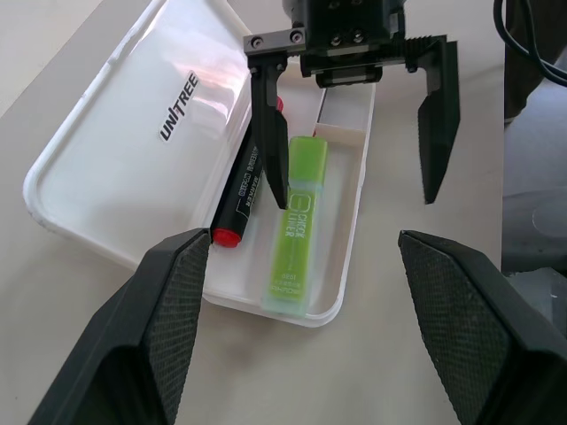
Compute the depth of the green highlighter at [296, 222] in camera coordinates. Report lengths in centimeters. 21.4 centimeters
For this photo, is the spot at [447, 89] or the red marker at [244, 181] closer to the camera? the spot at [447, 89]
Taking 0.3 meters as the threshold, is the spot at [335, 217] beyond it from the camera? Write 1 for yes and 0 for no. 0
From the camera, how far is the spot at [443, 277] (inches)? 3.1 inches
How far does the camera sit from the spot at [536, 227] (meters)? 0.432 meters
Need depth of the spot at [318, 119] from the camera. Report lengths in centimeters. 26.4 centimeters
